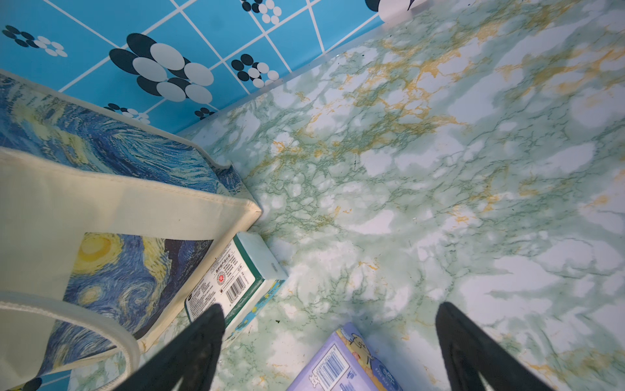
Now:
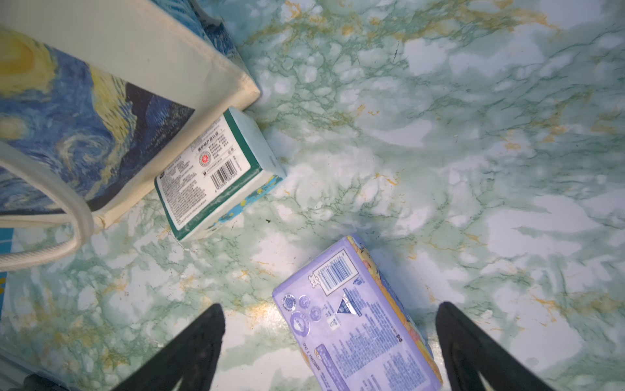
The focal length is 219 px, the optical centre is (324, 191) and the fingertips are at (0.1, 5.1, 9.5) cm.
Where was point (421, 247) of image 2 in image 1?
[410, 326]
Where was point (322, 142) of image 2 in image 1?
[312, 242]
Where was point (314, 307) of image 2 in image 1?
out of view
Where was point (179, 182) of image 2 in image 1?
[202, 301]
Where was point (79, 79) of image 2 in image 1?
[136, 247]
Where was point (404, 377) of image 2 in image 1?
out of view
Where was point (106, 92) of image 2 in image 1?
[152, 250]
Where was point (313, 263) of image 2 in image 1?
[311, 362]
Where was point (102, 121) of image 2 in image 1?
[148, 271]
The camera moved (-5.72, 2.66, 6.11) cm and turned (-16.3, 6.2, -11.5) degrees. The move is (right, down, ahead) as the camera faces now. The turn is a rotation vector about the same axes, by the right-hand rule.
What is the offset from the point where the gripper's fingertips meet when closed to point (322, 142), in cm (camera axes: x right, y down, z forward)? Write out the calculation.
Same point in image 1: (312, 242)
Lens distortion: small
Without the rotation = (312, 242) rotated by (16.3, -6.2, 11.5) degrees = (285, 174)
Parallax in x = 285 - 322 = -37 px
Pixels from centre = 285 - 324 = -39 px
Depth = (focal length * move right - pixels from centre * move ahead) / parallax = (219 * (-5.72) - (-39) * 6.11) / (-37) = (-1252.68 - (-238.29)) / (-37) = -1014.39 / (-37) = 27.4 cm
Right of the camera ≈ -0.3 cm
Down from the camera ≈ -5.7 cm
Offset = (right, down, depth) - fingertips = (-0.3, -5.7, 27.4) - (0.1, 5.1, 9.5) = (-0.4, -10.8, 17.9) cm
Between the fingers? no
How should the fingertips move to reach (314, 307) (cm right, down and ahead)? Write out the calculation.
Same point in image 1: out of view, so can't triangulate
Depth ≈ 20.4 cm
Right of the camera ≈ -0.9 cm
Down from the camera ≈ 10.2 cm
Offset = (right, down, depth) - fingertips = (-0.9, 10.2, 20.4) - (0.1, 5.1, 9.5) = (-1.0, 5.1, 10.9) cm
Between the fingers? no
